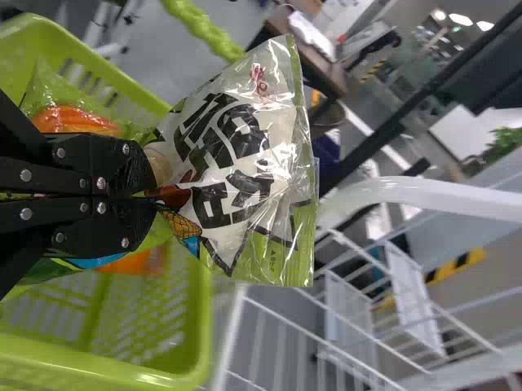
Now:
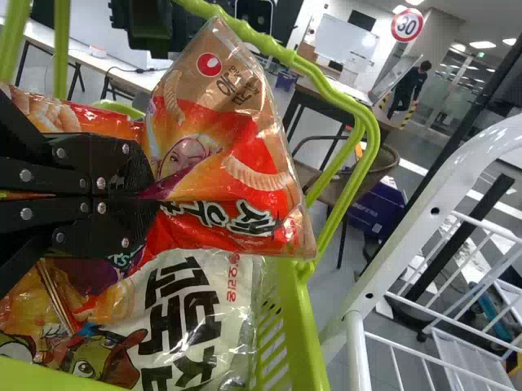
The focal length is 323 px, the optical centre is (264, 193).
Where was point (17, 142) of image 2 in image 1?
on the gripper
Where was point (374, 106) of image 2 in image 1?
[337, 63]
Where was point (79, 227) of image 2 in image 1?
on the gripper
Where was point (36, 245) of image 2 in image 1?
on the gripper
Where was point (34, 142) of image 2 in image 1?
on the gripper
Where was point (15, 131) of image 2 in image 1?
on the gripper
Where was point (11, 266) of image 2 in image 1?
on the gripper
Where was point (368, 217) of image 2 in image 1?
hidden
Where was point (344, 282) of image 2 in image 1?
hidden
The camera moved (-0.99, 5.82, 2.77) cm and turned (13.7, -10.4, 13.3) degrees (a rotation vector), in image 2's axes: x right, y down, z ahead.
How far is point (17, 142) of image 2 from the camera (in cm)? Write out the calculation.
Match in image 1: it moves with the camera, so can't triangulate
Estimated depth: about 10.1 cm
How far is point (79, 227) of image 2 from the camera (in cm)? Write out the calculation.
Match in image 1: it moves with the camera, so can't triangulate
Estimated depth: about 12.2 cm
